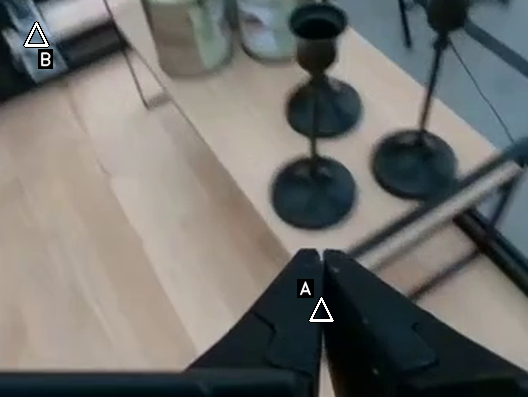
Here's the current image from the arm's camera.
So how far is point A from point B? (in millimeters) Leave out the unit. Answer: 805
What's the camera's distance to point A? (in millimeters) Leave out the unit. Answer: 78
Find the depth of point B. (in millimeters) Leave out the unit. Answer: 750
